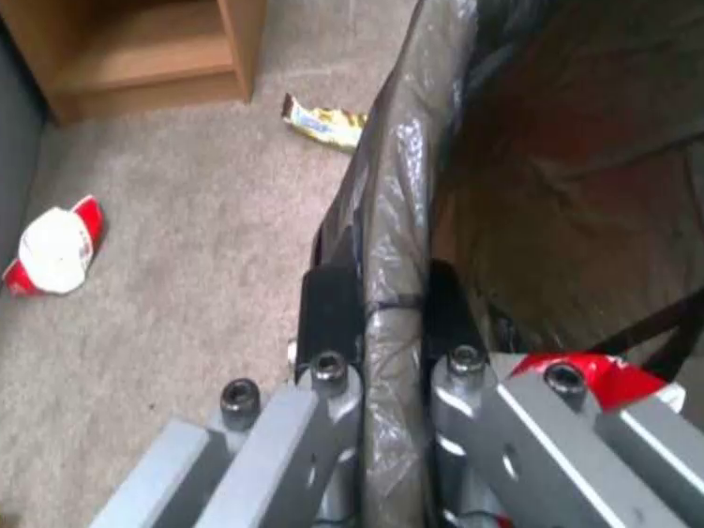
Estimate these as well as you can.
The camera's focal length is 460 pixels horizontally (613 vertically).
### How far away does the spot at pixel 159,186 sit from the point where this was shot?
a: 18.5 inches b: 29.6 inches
b

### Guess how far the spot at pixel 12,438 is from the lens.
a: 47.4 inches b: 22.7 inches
b

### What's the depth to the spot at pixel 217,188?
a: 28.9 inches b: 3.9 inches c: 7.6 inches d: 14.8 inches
a

